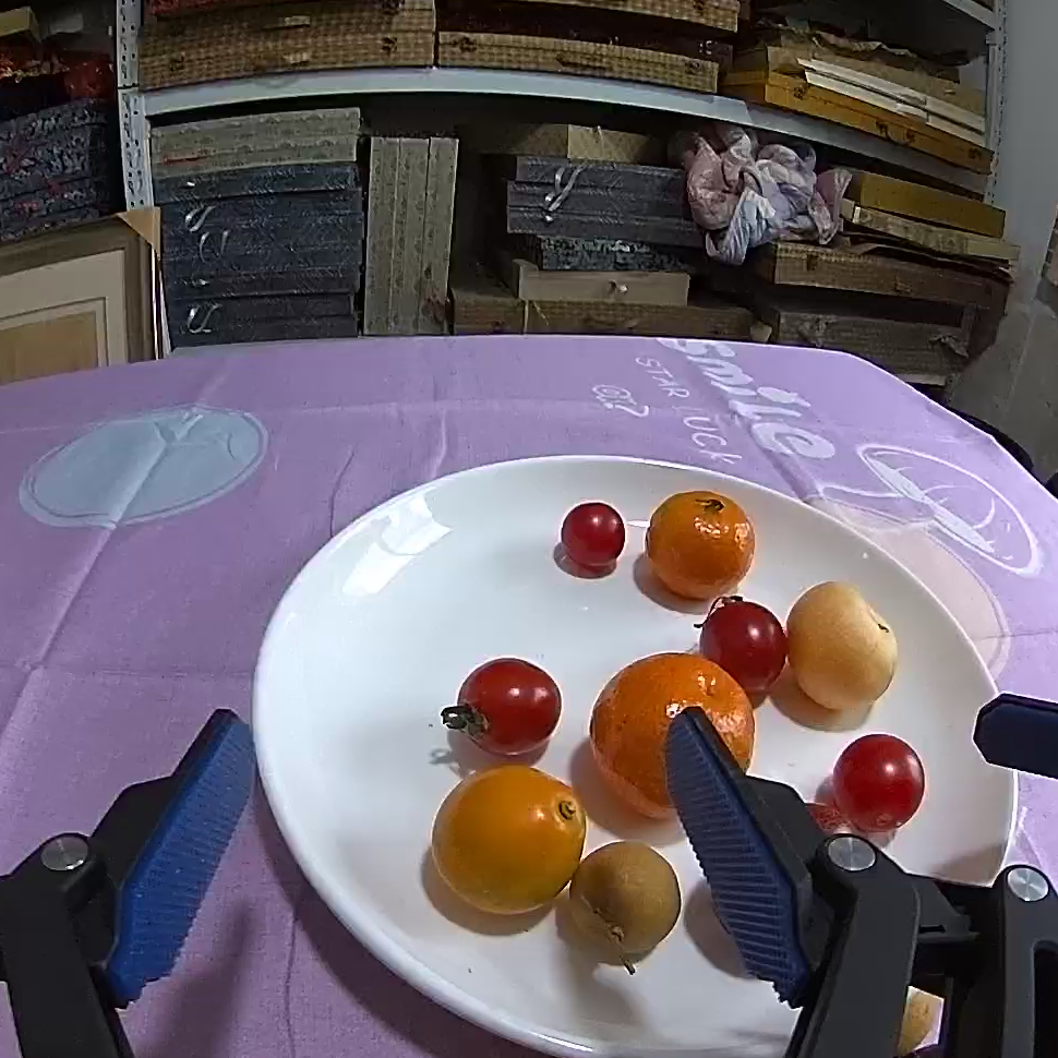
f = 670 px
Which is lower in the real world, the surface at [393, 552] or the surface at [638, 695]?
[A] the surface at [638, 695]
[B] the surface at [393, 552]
B
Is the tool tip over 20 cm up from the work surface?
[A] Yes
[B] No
B
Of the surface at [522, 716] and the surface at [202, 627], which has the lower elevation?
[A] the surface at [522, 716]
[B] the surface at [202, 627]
B
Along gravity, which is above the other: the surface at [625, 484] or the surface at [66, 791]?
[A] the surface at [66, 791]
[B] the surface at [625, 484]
B
